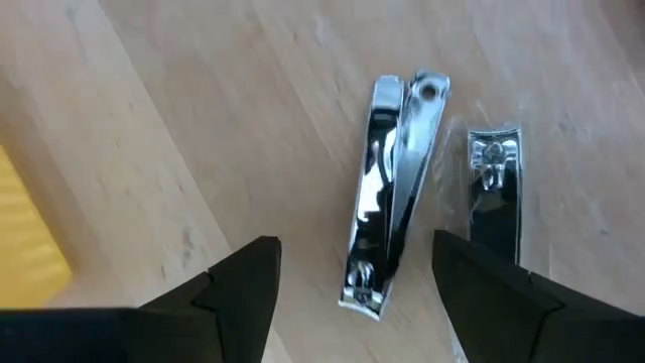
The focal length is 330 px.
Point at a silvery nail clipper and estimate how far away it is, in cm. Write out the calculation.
Location: (388, 192)
Opposite edges: (352, 307), (415, 76)
Apparent size = sqrt((415 - 352)^2 + (307 - 76)^2) = 239 px
Physical size: about 7.7 cm
Depth = focal length * physical size / apparent size = 330 * 7.7 / 239 = 10.6 cm
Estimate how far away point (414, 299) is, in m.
0.109
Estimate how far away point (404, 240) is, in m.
0.105
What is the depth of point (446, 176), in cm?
10.4
